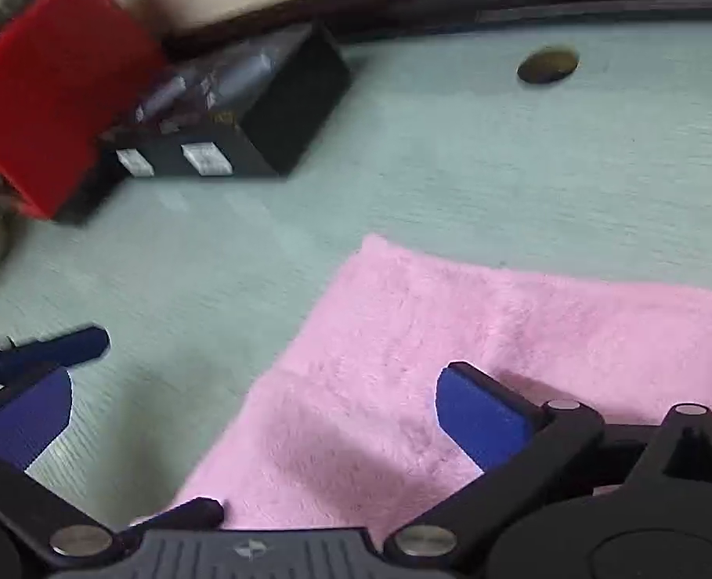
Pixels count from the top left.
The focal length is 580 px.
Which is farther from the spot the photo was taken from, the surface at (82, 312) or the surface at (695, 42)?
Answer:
The surface at (82, 312).
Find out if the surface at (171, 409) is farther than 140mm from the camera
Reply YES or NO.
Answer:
YES.
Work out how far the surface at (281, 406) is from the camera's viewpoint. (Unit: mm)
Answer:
201mm.
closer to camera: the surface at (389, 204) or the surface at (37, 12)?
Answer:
The surface at (389, 204).
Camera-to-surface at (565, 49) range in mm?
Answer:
281mm.
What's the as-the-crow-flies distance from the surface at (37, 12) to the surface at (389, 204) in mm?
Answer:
354mm.
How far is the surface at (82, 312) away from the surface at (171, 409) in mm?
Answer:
151mm.
